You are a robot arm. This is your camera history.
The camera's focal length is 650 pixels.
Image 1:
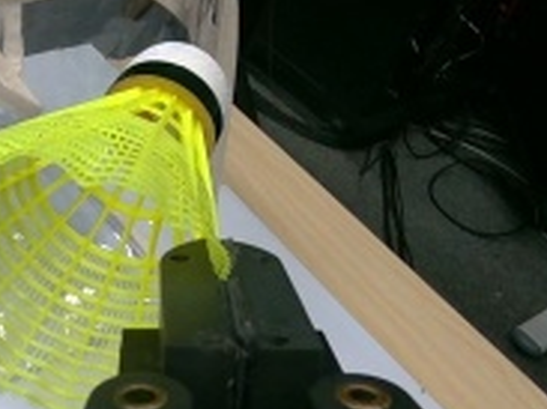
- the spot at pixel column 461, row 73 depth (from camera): 1.947 m
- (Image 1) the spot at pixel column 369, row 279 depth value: 0.486 m
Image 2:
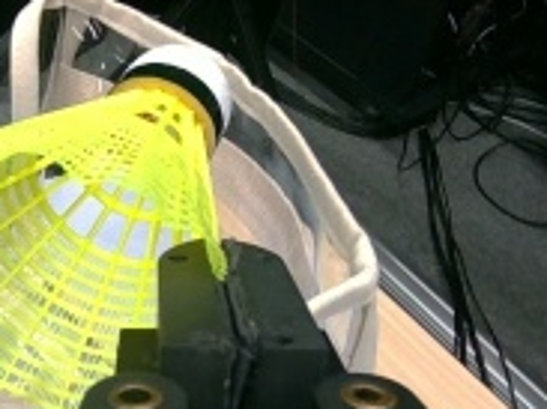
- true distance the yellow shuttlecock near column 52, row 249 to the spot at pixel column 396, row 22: 1.460 m
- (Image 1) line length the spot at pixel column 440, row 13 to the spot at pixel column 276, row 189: 1.324 m
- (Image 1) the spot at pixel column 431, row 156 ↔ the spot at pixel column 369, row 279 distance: 1.415 m
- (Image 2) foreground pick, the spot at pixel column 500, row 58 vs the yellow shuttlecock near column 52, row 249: The yellow shuttlecock near column 52, row 249
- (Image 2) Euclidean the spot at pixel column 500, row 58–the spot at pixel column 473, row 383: 1.529 m
